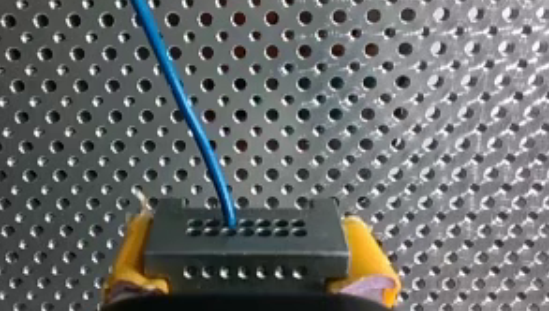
**Give an estimate of the distance between the point at (231, 113) and the connector @ (246, 236).
(a) 24.7 cm (b) 12.1 cm**
(a)

**Tell me which of the point at (497, 205) and the connector @ (246, 236) sits nearer to the lens.
(a) the connector @ (246, 236) (b) the point at (497, 205)**
(a)

**What's the depth to the point at (516, 276)?
(a) 70.9 cm (b) 39.8 cm (c) 224.5 cm (d) 126.1 cm**
(b)

**I want to know how far the point at (109, 152) is from the camera.
(a) 10.3 cm (b) 36.4 cm (c) 19.3 cm (d) 5.5 cm**
(b)

**What's the depth of the point at (231, 113) in this frame?
(a) 57.9 cm (b) 35.8 cm**
(b)

**For this image, determine the depth of the point at (484, 130).
(a) 131.7 cm (b) 36.7 cm (c) 56.2 cm (d) 86.0 cm**
(b)

**The point at (392, 184) is how far from the camera?
(a) 37.5 cm (b) 81.9 cm (c) 17.2 cm (d) 7.9 cm**
(a)

